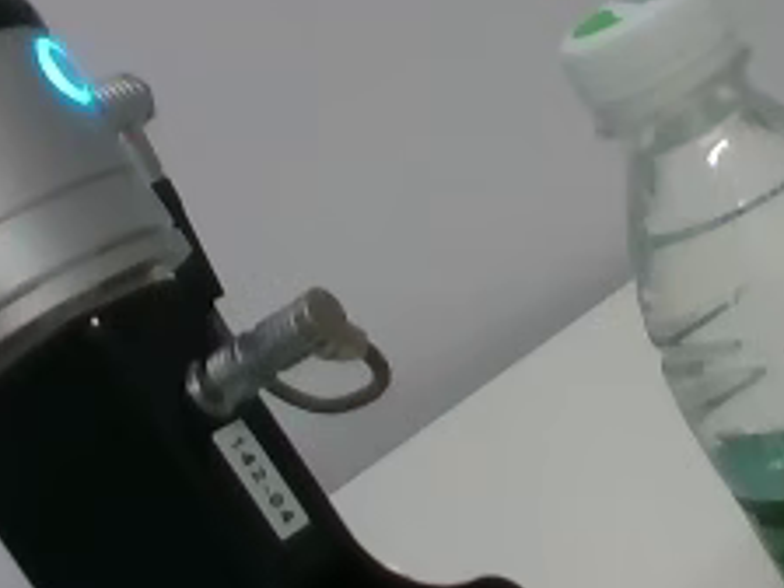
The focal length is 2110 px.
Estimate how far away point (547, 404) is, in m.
0.803
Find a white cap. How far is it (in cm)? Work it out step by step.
Pixel: (659, 40)
Opposite edges: (574, 88), (718, 8)
Apparent size = √((718 − 574)² + (88 − 8)²) = 165 px
Real size ≈ 3.1 cm
Depth = focal length × real size / apparent size = 2110 × 3.1 / 165 = 39.6 cm
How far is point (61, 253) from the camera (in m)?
0.326
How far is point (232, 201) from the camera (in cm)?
81.9
